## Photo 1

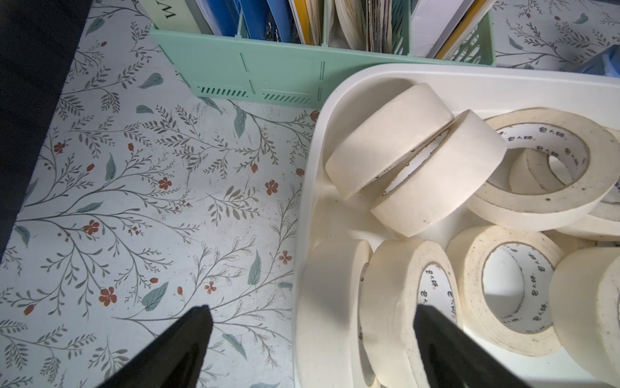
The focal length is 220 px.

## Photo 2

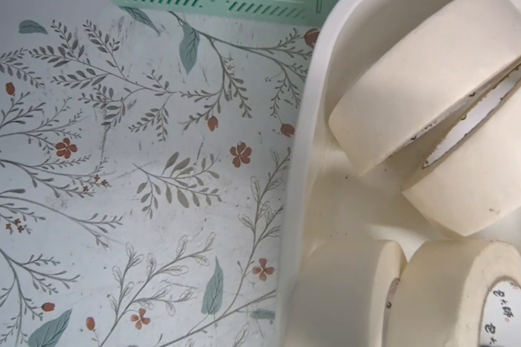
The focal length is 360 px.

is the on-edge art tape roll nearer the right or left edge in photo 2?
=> right
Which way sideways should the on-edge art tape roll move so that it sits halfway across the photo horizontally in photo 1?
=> left
